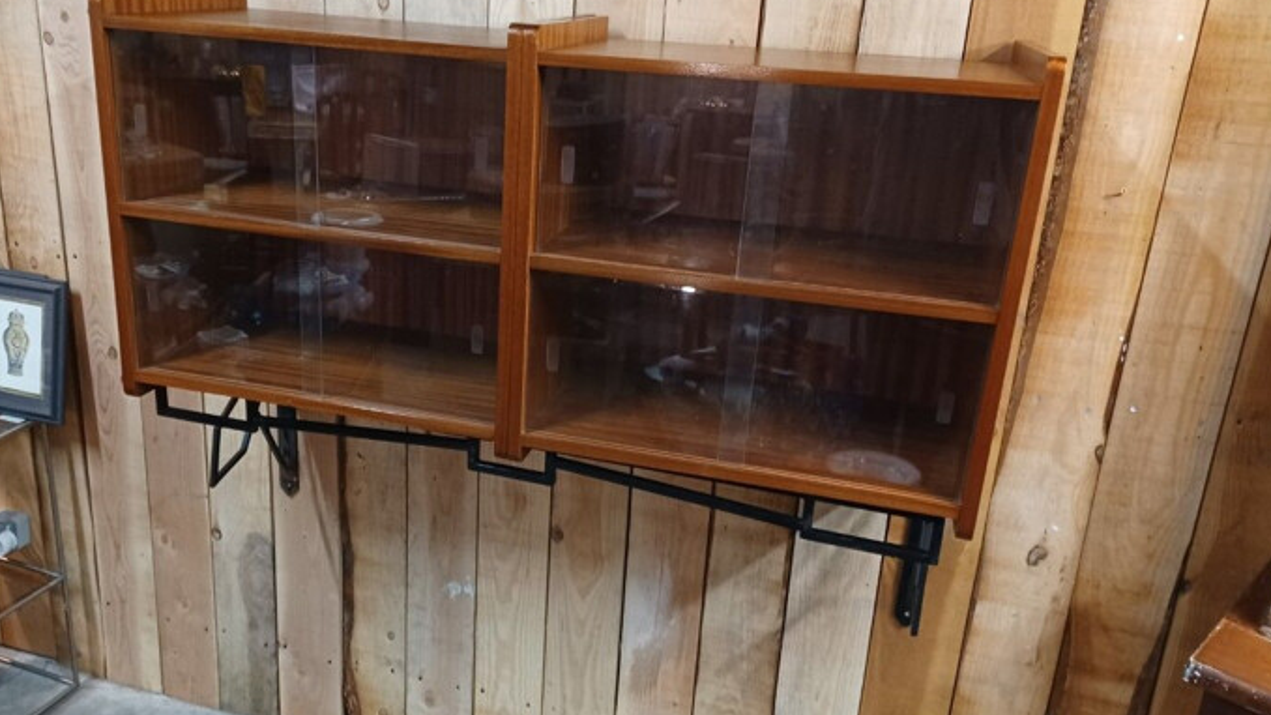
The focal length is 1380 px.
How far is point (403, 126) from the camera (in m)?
2.401
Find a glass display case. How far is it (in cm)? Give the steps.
Position in the image: (781, 261)
Edge pixels: (530, 257), (1024, 268)
Size in pixels = √((1024 − 530)² + (268 − 257)²) = 494 px
Actual size ≈ 80.2 cm
Depth = focal length × actual size ÷ size in pixels = 1380 × 80.2 ÷ 494 = 224.0 cm
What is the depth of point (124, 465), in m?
3.147
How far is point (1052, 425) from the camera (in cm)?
245.1
